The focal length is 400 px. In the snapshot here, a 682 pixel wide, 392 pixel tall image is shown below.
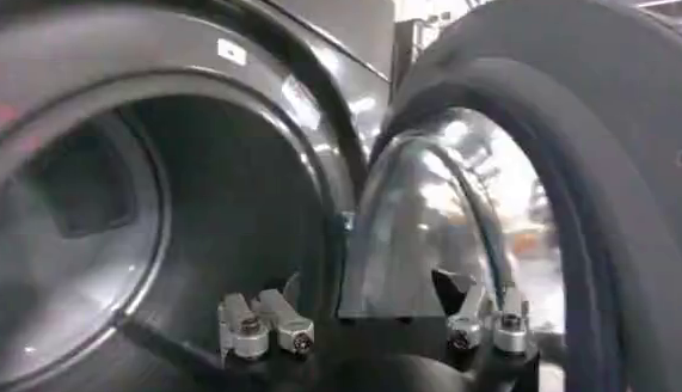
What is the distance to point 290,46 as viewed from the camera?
450 mm

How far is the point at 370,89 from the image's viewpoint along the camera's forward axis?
0.61 m

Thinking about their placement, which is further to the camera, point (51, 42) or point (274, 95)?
point (274, 95)

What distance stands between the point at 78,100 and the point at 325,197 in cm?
31.9

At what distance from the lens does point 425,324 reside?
0.16 m

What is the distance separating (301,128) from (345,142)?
0.08 metres

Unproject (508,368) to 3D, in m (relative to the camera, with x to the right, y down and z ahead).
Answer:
(0.057, 0.058, 0.131)

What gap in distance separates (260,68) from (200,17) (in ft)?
0.29

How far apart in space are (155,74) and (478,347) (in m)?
0.33

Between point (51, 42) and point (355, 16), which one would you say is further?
point (355, 16)

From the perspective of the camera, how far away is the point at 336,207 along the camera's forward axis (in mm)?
563

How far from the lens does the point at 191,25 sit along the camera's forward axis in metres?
0.36

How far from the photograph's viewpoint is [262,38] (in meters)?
0.42

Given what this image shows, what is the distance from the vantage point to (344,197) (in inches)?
22.49

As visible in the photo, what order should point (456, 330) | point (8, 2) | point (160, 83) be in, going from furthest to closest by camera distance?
point (160, 83)
point (8, 2)
point (456, 330)

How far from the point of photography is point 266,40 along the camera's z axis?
0.42 metres

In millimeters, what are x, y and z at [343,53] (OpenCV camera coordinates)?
(4, -196, 538)

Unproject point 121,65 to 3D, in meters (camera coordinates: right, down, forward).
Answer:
(-0.175, -0.104, 0.316)

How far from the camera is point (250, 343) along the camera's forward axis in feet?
0.47

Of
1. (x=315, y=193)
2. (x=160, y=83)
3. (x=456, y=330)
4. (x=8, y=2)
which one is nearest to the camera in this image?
(x=456, y=330)

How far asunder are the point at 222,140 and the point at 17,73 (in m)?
0.23

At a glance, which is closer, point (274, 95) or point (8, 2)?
point (8, 2)

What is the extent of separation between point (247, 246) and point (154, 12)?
0.32 m
